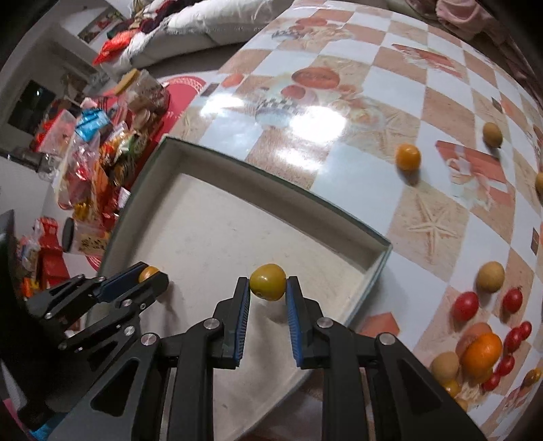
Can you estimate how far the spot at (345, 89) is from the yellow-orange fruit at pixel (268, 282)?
About 19.1 centimetres
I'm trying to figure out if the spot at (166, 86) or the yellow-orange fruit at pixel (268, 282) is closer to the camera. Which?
The yellow-orange fruit at pixel (268, 282)
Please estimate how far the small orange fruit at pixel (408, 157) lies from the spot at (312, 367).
About 14.6 centimetres
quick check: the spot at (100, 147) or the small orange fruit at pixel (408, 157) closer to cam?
The small orange fruit at pixel (408, 157)
